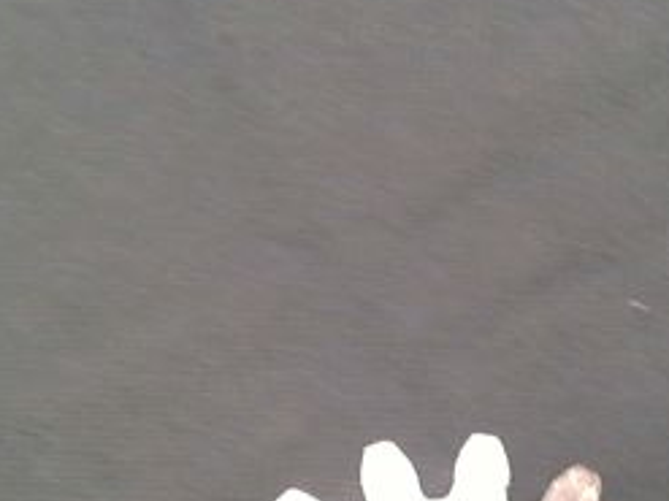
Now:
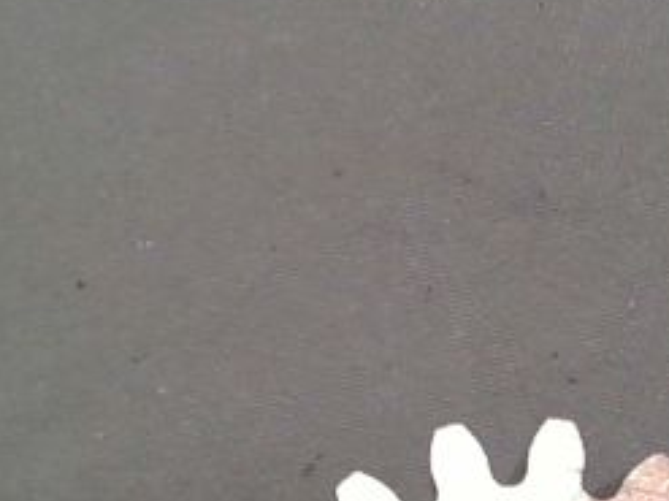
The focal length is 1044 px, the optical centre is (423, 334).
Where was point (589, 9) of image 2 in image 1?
out of view
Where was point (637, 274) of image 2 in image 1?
out of view
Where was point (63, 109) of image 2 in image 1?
out of view
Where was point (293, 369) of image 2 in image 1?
out of view
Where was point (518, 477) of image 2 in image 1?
on the gripper
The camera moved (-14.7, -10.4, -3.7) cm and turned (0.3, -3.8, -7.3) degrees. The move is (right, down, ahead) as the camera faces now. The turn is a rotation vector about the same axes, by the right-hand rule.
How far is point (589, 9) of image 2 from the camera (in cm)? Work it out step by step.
In image 1: out of view, so can't triangulate
Depth by eye ≈ 16.9 cm
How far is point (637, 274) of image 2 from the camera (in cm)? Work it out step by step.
In image 1: out of view, so can't triangulate
Depth by eye ≈ 16.1 cm
